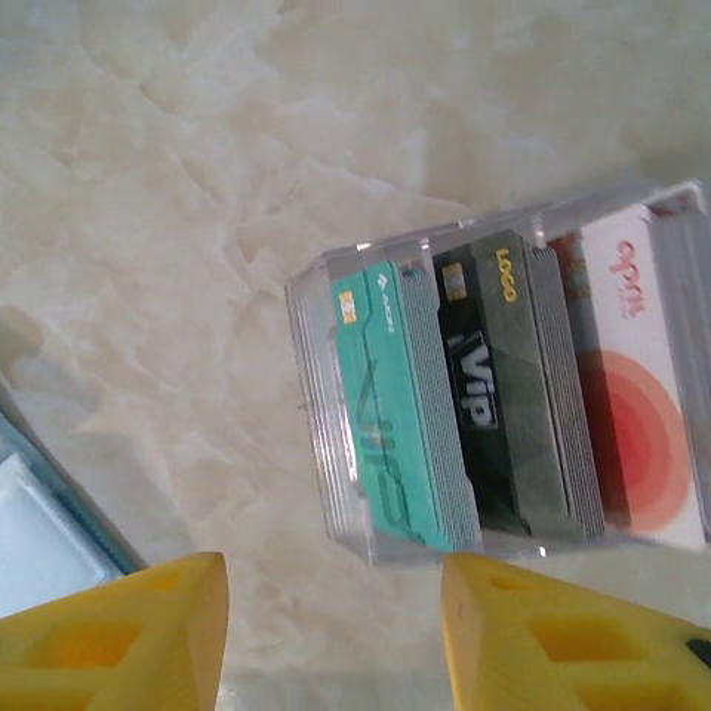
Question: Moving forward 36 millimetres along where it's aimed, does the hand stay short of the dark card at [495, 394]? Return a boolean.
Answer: True

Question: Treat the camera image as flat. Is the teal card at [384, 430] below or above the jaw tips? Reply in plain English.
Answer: The teal card at [384, 430] appears above the jaw tips in the camera image.

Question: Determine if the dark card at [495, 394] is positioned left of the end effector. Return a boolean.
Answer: False

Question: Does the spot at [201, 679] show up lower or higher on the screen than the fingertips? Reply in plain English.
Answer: In the frame, the spot at [201, 679] appears lower than the fingertips.

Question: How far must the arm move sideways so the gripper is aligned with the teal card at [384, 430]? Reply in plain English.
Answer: The lateral move that lines the hand up with the teal card at [384, 430] is 17 millimetres to the right.

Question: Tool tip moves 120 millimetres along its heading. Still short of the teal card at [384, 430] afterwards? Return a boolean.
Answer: False

